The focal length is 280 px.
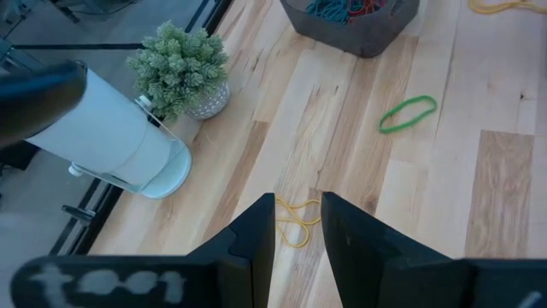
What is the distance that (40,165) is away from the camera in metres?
2.220

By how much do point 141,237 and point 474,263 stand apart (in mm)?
456

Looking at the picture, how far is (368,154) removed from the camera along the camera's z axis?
342 mm

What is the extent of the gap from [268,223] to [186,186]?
1.222 feet

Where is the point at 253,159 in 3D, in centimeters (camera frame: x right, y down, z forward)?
(-3.2, 0.3, 40.3)

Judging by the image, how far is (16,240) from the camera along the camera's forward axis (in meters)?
1.932

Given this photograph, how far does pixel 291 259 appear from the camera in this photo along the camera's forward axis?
0.321 meters

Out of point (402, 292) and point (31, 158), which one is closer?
point (402, 292)

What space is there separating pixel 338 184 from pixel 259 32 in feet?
1.154

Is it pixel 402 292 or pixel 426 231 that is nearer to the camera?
pixel 402 292

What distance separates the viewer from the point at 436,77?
1.167 ft

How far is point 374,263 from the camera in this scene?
0.209 feet

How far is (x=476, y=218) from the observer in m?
0.272

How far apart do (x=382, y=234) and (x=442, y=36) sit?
41.7 centimetres

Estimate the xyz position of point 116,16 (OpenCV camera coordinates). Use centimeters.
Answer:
(-163.5, -144.7, 282.3)

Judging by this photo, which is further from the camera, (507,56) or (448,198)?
(507,56)

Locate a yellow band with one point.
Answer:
(294, 220)

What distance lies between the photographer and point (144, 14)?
102.84 inches
